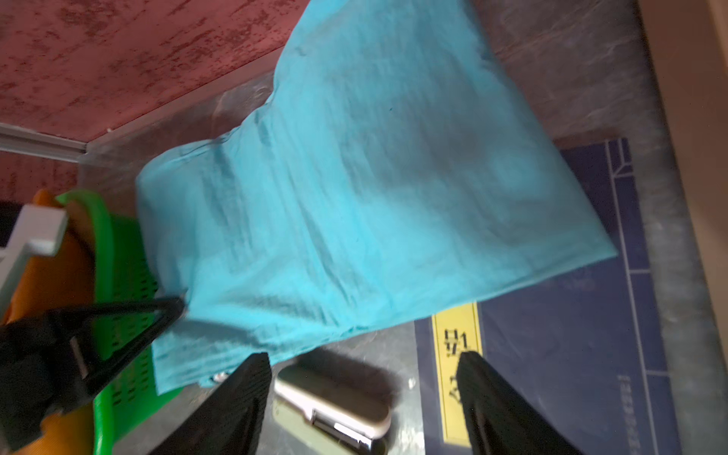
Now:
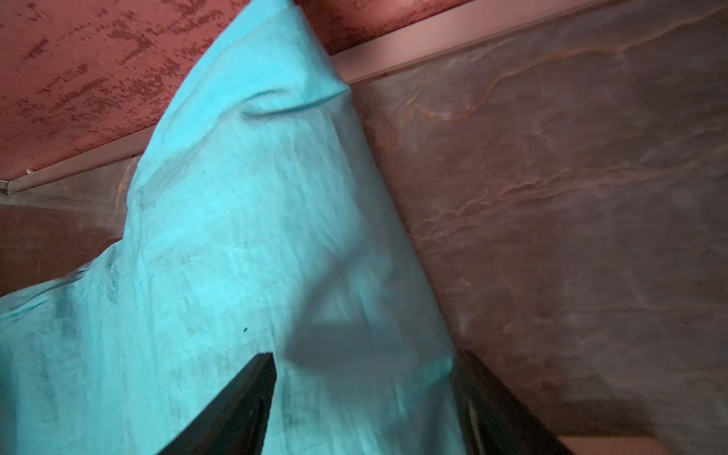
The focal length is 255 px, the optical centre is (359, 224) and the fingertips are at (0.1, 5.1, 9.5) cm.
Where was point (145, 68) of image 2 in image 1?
[244, 18]
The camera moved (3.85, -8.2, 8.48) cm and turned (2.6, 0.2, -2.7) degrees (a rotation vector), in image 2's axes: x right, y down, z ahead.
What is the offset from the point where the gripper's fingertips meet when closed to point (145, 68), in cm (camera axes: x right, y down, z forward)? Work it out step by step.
In image 1: (244, 18)
Lens distortion: small
With the camera's turn undone = (244, 18) rotated by (-2.6, -0.2, 2.7) degrees = (256, 31)
Shift in x = 256 - 145 = 111 px
Pixels from centre = 256 - 359 = -103 px
Depth = (focal length * move right - pixels from centre * move ahead) / shift = (255 * 3.85 - (-103) * 8.48) / 111 = (981.75 - (-873.44)) / 111 = 1855.19 / 111 = 16.7 cm
Right of the camera ≈ -14.1 cm
Down from the camera ≈ -9.5 cm
Offset = (right, down, depth) - fingertips = (-14.1, -9.5, 16.7) - (0.1, 5.1, 9.5) = (-14.2, -14.6, 7.2) cm
Between the fingers? no
